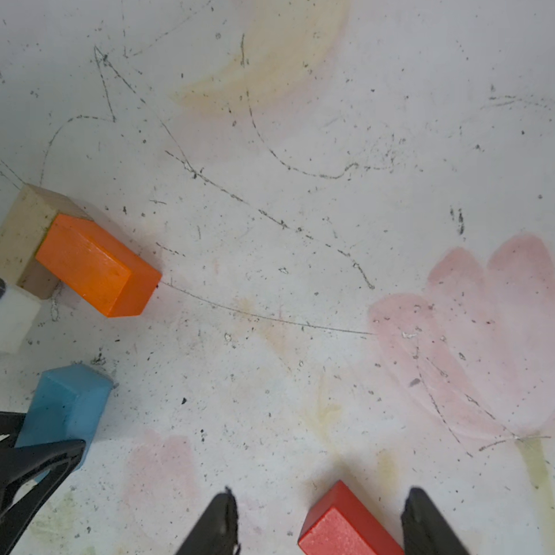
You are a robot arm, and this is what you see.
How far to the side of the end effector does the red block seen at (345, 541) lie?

right by 1.4 centimetres

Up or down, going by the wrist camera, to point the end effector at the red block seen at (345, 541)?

down

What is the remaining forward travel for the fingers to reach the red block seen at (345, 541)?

5.9 centimetres

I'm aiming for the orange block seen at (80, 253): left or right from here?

left

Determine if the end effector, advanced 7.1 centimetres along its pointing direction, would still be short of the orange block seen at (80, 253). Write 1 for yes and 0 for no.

1

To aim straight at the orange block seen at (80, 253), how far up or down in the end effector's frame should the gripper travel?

up by 0.8 centimetres

